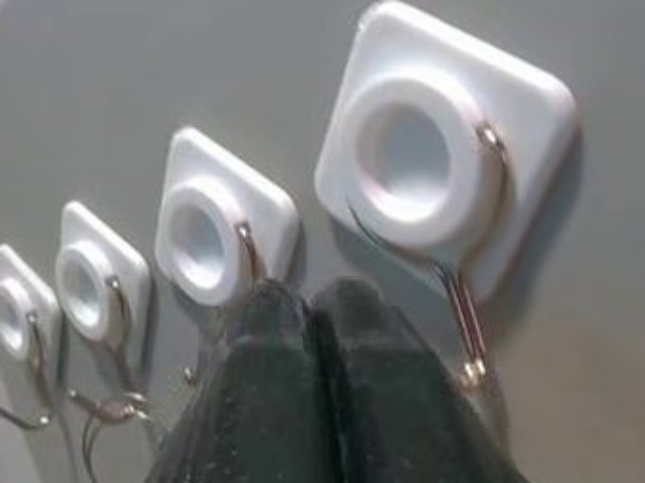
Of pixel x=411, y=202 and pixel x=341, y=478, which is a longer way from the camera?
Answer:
pixel x=411, y=202
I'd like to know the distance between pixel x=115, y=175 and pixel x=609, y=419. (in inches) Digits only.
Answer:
5.3
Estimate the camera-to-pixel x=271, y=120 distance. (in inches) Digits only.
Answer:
6.1
